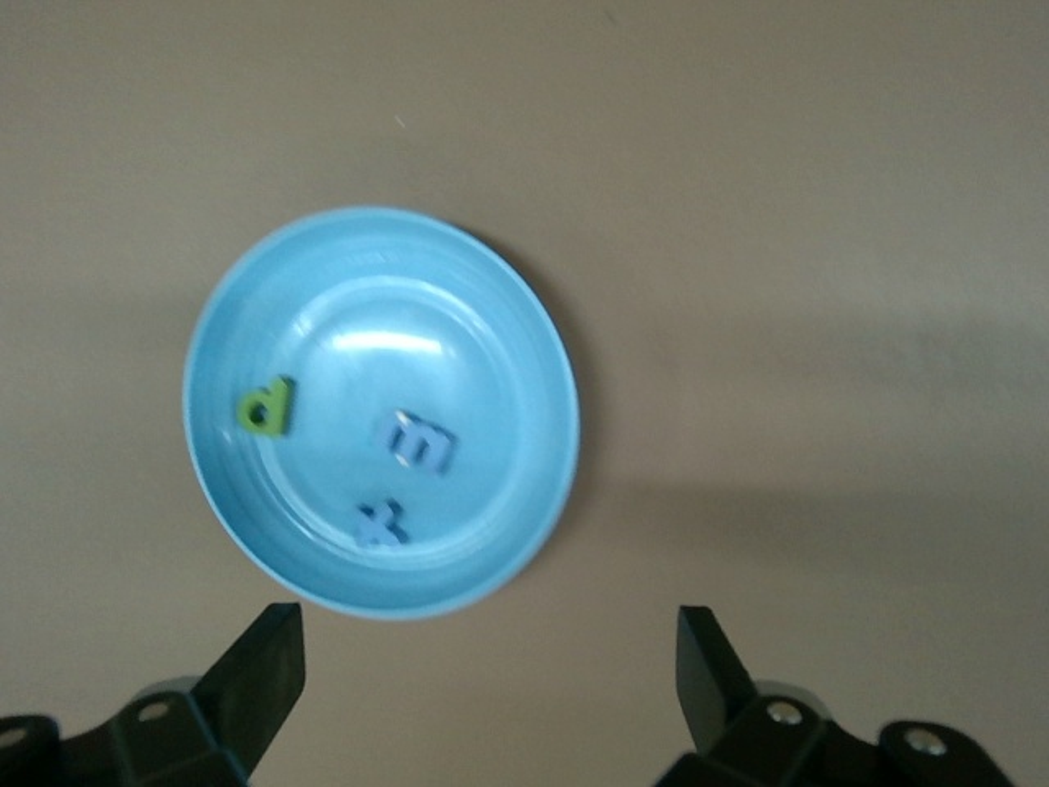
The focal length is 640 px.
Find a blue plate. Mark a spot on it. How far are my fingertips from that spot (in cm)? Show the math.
Where the fingertips would meet: pixel (489, 640), depth ~ 16.4 cm
Blue plate: pixel (382, 412), depth ~ 32.7 cm
Forward = object depth - fingertip depth = 32.7 - 16.4 = 16.3 cm
Right of the fingertips ~ -6.5 cm
Down from the fingertips ~ -5.6 cm
Distance = sqrt(forward**2 + right**2 + down**2) = sqrt(16.3**2 + (-6.5)**2 + (-5.6)**2) = 18.4 cm
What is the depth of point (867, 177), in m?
0.284
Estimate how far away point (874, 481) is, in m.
0.301
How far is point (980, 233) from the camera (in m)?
0.280
